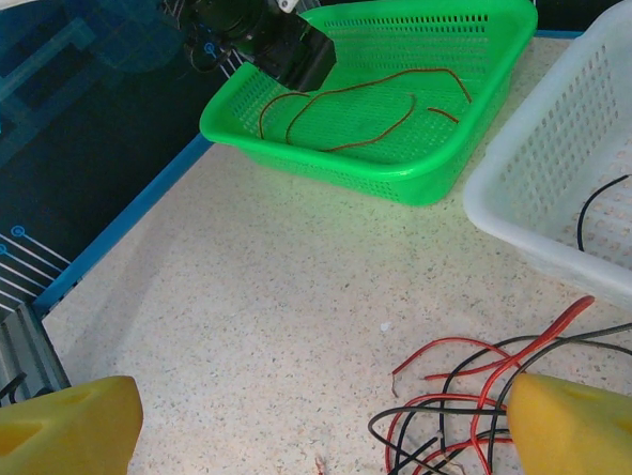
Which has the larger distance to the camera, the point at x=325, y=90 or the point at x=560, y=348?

the point at x=325, y=90

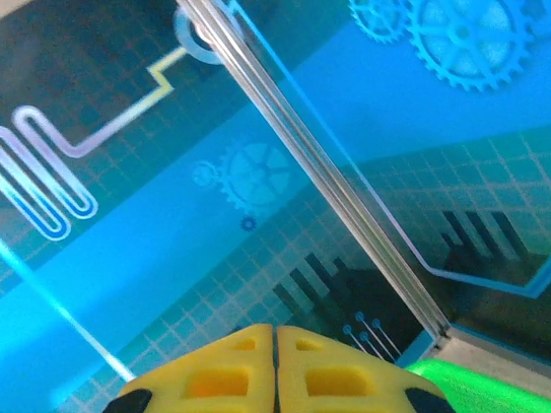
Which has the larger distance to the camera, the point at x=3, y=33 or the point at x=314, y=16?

the point at x=3, y=33

